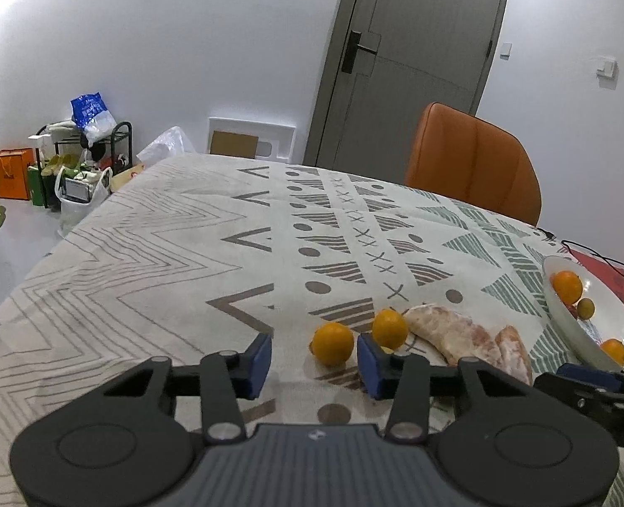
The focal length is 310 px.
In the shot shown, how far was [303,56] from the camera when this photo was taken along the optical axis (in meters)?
1.329

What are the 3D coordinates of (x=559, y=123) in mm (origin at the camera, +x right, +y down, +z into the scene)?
(1006, -547, 889)

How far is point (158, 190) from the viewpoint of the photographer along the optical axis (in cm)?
31.3

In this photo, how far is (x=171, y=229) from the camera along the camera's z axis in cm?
25.5

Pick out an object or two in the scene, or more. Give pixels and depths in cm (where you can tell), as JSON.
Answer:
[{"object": "cable", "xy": [604, 258]}, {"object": "rack", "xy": [114, 152], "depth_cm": 133.8}, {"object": "grey door", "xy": [411, 71], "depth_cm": 137.2}]

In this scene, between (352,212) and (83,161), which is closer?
(352,212)

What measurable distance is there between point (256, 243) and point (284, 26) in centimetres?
148.0

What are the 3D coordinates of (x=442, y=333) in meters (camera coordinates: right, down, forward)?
(0.093, 0.056, 0.202)

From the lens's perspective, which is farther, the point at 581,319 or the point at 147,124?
the point at 147,124

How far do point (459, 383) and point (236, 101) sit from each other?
5.403 feet

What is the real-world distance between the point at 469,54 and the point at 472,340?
1773 millimetres

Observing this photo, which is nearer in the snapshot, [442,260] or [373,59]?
[442,260]

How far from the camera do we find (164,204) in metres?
0.290

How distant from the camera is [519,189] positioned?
28.63 inches

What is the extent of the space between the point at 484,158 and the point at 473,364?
32.21 inches

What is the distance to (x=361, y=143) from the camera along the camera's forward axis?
5.238 ft

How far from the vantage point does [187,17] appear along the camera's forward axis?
3.746 feet

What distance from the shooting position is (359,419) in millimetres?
150
